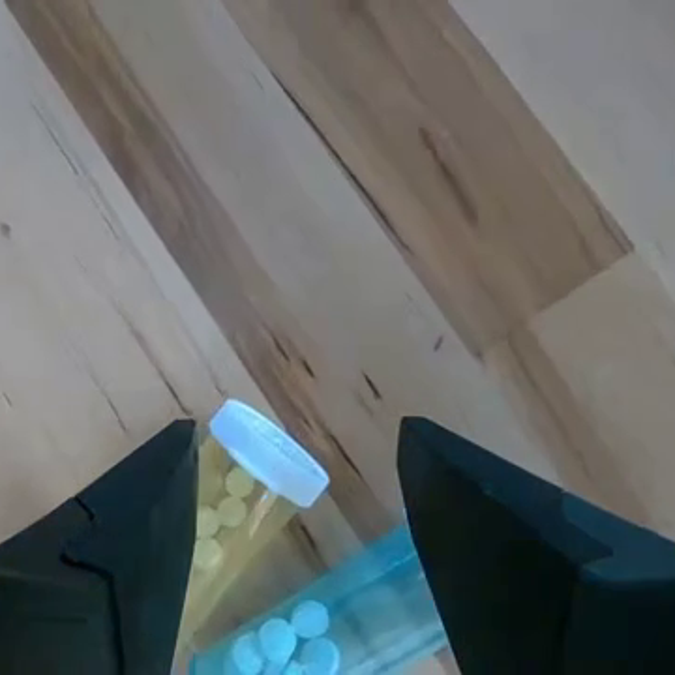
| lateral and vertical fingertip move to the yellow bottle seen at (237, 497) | Left 1 inch, down 1 inch |
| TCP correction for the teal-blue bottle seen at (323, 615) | Right 0 inches, down 2 inches |
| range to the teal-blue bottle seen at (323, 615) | 5 inches |
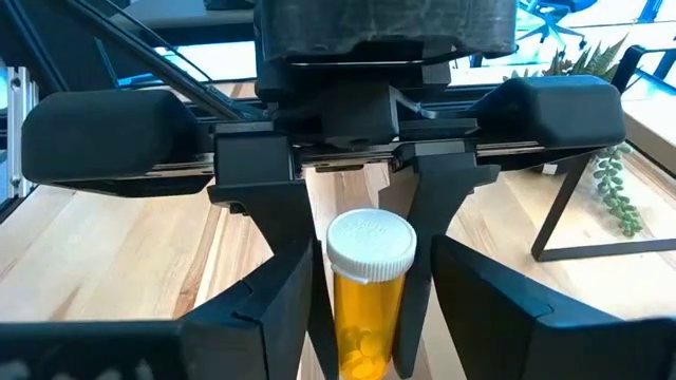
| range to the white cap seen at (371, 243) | 4 inches |
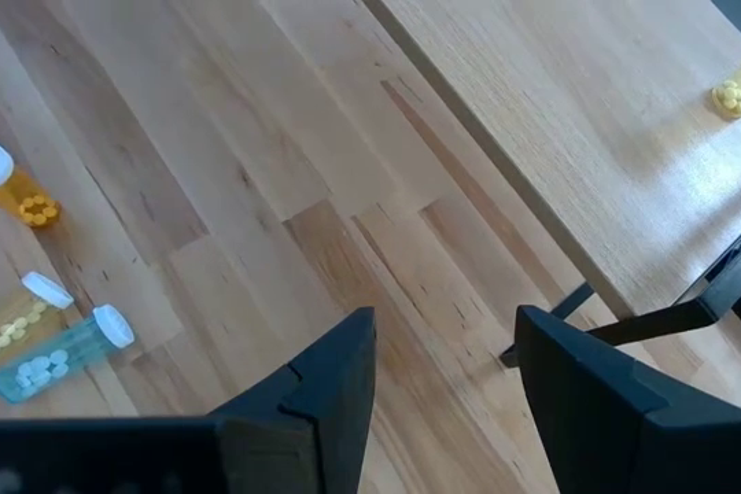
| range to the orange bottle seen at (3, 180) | 9 inches |
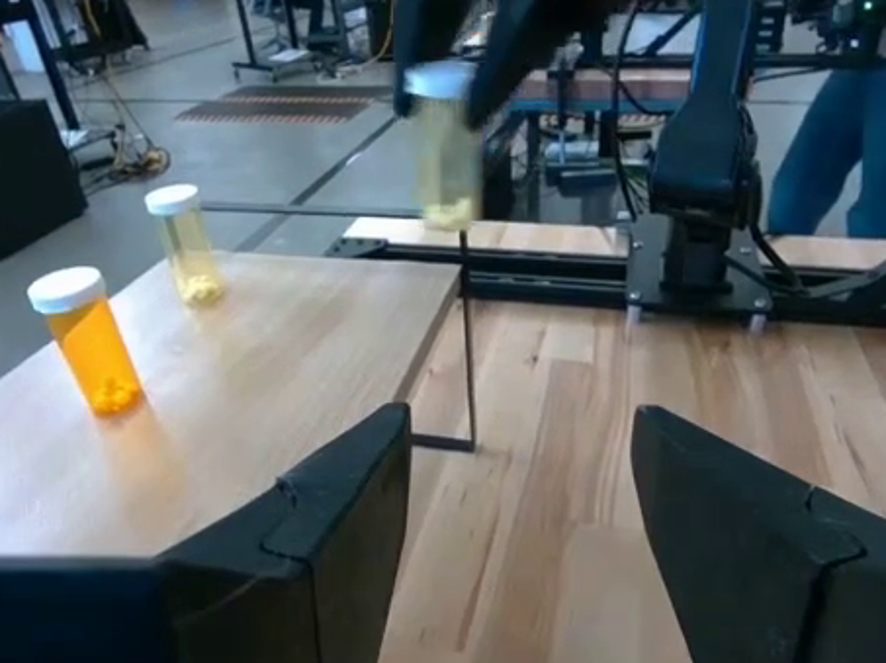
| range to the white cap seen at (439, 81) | 7 inches |
